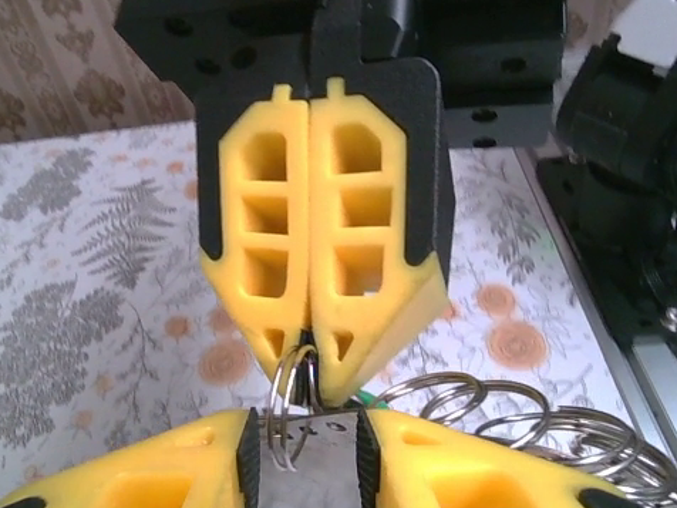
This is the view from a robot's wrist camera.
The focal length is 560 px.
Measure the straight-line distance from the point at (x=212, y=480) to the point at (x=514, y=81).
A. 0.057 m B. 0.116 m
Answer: B. 0.116 m
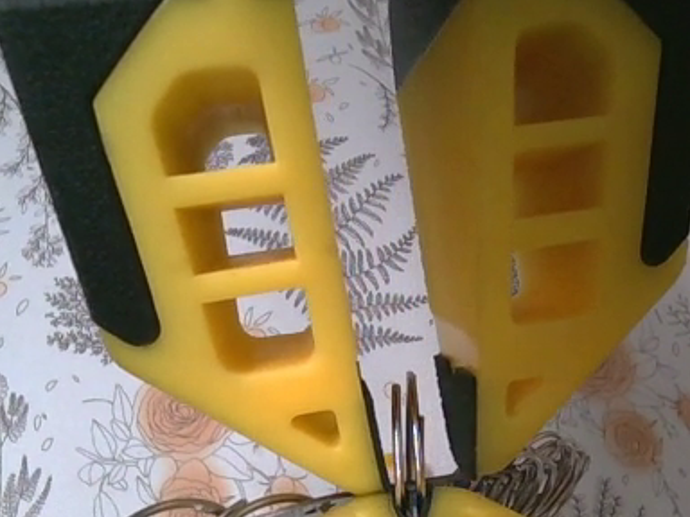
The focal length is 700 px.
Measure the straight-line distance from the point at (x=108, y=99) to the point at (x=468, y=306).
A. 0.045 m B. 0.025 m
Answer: A. 0.045 m
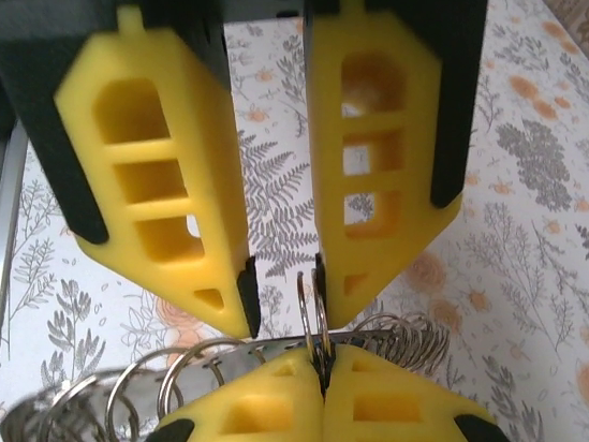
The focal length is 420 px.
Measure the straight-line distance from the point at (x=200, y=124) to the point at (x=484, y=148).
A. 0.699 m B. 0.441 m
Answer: B. 0.441 m
